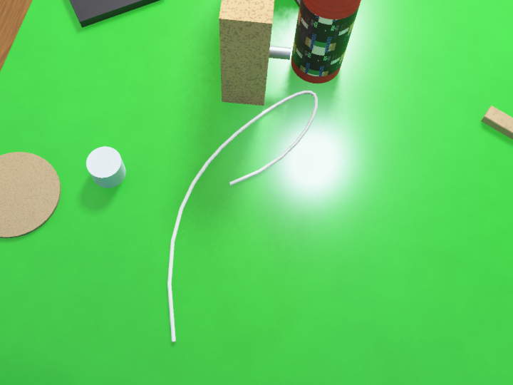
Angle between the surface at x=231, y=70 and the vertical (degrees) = 0
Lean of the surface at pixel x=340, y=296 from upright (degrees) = 90
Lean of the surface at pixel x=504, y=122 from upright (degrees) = 89
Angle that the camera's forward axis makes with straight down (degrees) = 23
